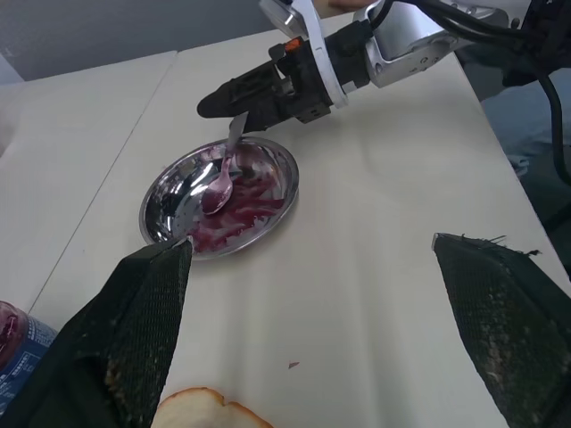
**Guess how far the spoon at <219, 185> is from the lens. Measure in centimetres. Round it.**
32 cm

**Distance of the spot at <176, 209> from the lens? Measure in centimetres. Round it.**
31 cm

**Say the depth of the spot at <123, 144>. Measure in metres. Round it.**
0.43 m

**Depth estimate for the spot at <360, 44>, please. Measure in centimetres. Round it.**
26 cm

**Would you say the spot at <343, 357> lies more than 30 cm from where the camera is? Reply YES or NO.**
NO

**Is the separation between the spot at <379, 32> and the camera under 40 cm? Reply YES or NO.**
YES

